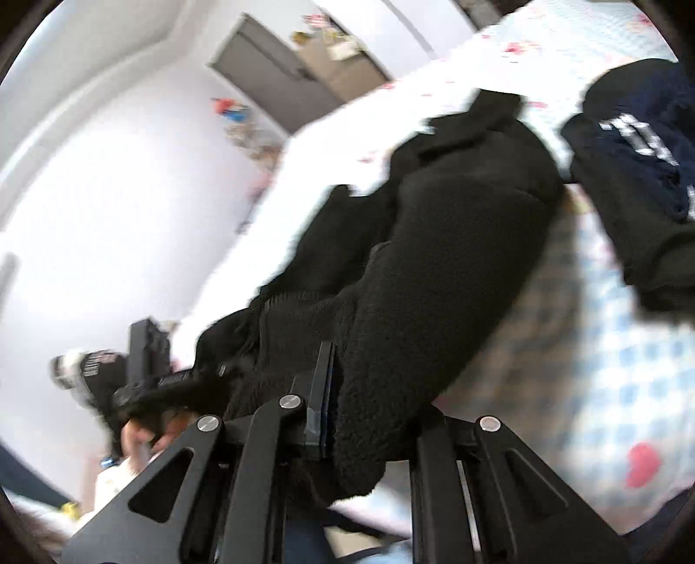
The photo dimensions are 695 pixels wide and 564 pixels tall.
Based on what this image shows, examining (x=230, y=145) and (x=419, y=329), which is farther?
(x=230, y=145)

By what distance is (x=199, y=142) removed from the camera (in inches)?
78.66

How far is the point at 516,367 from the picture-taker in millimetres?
184

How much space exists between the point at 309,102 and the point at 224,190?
1307mm

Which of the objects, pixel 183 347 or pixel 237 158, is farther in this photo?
pixel 237 158

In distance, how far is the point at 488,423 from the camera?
6.8 centimetres

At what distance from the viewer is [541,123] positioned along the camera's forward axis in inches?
11.06

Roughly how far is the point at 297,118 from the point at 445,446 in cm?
325.8

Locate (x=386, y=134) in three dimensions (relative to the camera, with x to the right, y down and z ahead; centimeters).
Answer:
(12.0, -43.4, 66.1)

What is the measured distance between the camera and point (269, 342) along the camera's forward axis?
24.3cm

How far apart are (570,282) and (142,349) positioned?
0.435m

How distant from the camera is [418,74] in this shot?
2.596 feet

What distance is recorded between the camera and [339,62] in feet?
5.202

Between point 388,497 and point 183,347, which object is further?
point 183,347

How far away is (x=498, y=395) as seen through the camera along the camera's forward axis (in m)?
0.183

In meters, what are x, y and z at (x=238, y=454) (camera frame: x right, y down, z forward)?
(-0.032, 0.051, 0.066)

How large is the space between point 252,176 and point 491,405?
2732 millimetres

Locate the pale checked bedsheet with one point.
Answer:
(630, 373)
